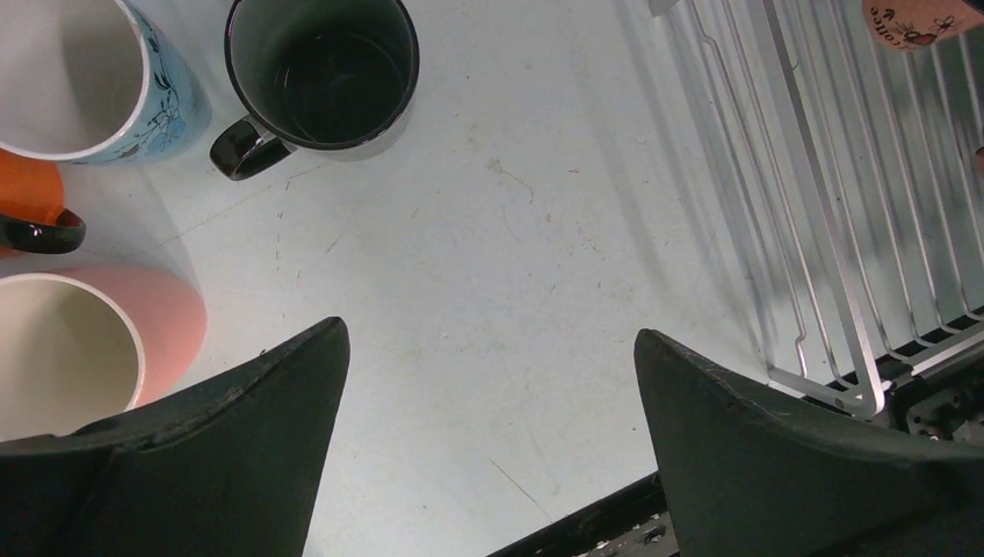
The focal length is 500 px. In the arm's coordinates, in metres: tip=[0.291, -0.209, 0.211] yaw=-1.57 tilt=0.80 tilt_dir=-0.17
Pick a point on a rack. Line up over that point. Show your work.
Rack: at (845, 122)
Where the gripper would land: (443, 278)
Gap right in the picture ≈ 0.313 m
Gap up in the picture ≈ 0.115 m
Picture right, in the arm's axes = (cos(yaw), sin(yaw)) = (cos(-1.57), sin(-1.57)) = (0.001, -1.000)
Picture up, in the arm's axes = (-sin(yaw), cos(yaw)) = (1.000, 0.001)
Move = gap right × picture right + gap up × picture up = 0.313 × (0.001, -1.000) + 0.115 × (1.000, 0.001) = (0.115, -0.313) m
Target = tip + move = (0.291, -0.209) + (0.115, -0.313) = (0.406, -0.522) m
Distance to move = √(0.115² + (-0.313)²) = 0.333 m
Lined up before moving (within 0.02 m)? 0.333 ≥ 0.02, so no
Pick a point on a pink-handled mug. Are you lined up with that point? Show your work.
Pink-handled mug: at (100, 324)
Where the gripper would land: (443, 278)
Gap right in the picture ≈ -0.211 m
Gap up in the picture ≈ -0.023 m
Picture right, in the arm's axes = (cos(yaw), sin(yaw)) = (cos(-1.57), sin(-1.57)) = (0.001, -1.000)
Picture up, in the arm's axes = (-sin(yaw), cos(yaw)) = (1.000, 0.001)
Move = gap right × picture right + gap up × picture up = -0.211 × (0.001, -1.000) + (-0.023) × (1.000, 0.001) = (-0.023, 0.211) m
Target = tip + move = (0.291, -0.209) + (-0.023, 0.211) = (0.268, 0.002) m
Distance to move = √((-0.023)² + 0.211²) = 0.212 m
Lined up (within 0.02 m)? 0.212 ≥ 0.02, so no
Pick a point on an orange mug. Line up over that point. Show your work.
Orange mug: at (42, 229)
Where the gripper would land: (443, 278)
Gap right in the picture ≈ -0.201 m
Gap up in the picture ≈ 0.035 m
Picture right, in the arm's axes = (cos(yaw), sin(yaw)) = (cos(-1.57), sin(-1.57)) = (0.001, -1.000)
Picture up, in the arm's axes = (-sin(yaw), cos(yaw)) = (1.000, 0.001)
Move = gap right × picture right + gap up × picture up = -0.201 × (0.001, -1.000) + 0.035 × (1.000, 0.001) = (0.035, 0.201) m
Target = tip + move = (0.291, -0.209) + (0.035, 0.201) = (0.326, -0.008) m
Distance to move = √(0.035² + 0.201²) = 0.204 m
Lined up before moving (within 0.02 m)? 0.204 ≥ 0.02, so no
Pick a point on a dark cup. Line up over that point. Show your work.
Dark cup: at (323, 55)
Where the gripper would land: (443, 278)
Gap right in the picture ≈ -0.074 m
Gap up in the picture ≈ 0.143 m
Picture right, in the arm's axes = (cos(yaw), sin(yaw)) = (cos(-1.57), sin(-1.57)) = (0.001, -1.000)
Picture up, in the arm's axes = (-sin(yaw), cos(yaw)) = (1.000, 0.001)
Move = gap right × picture right + gap up × picture up = -0.074 × (0.001, -1.000) + 0.143 × (1.000, 0.001) = (0.143, 0.074) m
Target = tip + move = (0.291, -0.209) + (0.143, 0.074) = (0.434, -0.135) m
Distance to move = √(0.143² + 0.074²) = 0.161 m
Lined up before moving (within 0.02 m)? 0.161 ≥ 0.02, so no
